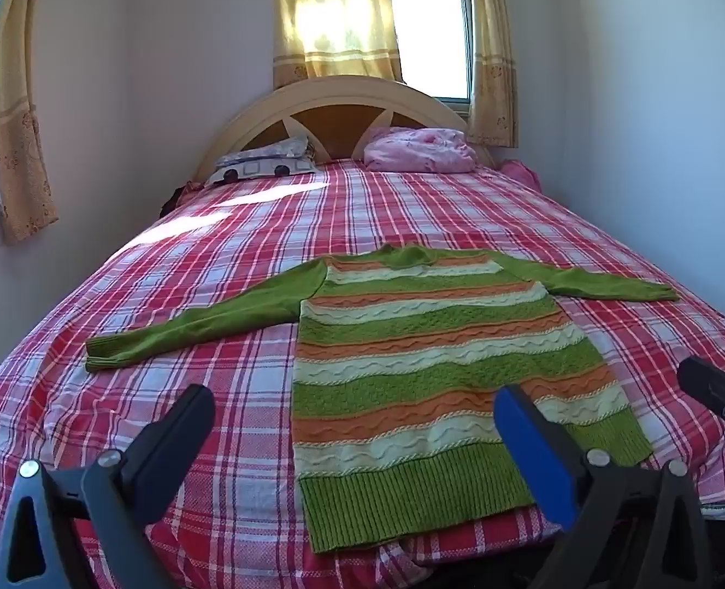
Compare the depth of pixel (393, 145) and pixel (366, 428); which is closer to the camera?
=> pixel (366, 428)
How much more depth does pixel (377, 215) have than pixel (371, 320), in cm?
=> 46.1 centimetres
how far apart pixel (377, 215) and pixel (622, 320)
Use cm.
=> 70.2 centimetres
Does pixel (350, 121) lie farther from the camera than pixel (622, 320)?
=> yes
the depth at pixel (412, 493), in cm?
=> 25.9 centimetres
